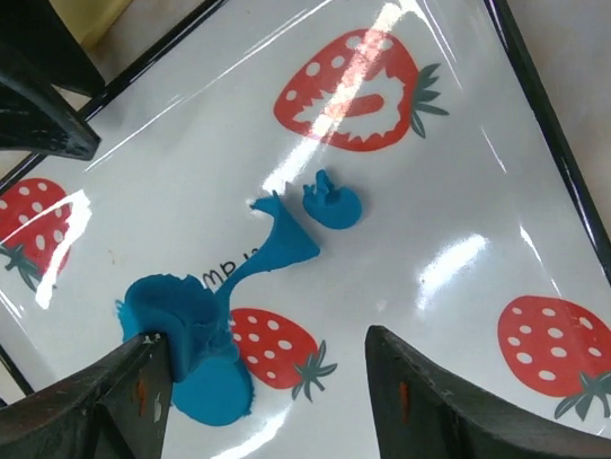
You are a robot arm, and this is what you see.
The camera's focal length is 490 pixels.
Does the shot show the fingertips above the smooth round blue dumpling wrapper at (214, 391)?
Yes.

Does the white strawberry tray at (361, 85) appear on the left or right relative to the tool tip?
The white strawberry tray is positioned to the gripper's right.

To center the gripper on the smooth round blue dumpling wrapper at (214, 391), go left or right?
Horizontally, the smooth round blue dumpling wrapper at (214, 391) is offset from the gripper to the left.

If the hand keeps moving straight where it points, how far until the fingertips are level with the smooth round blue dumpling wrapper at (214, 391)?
The smooth round blue dumpling wrapper at (214, 391) lies ahead of the gripper tips, along the gripper axis, by 49 millimeters.

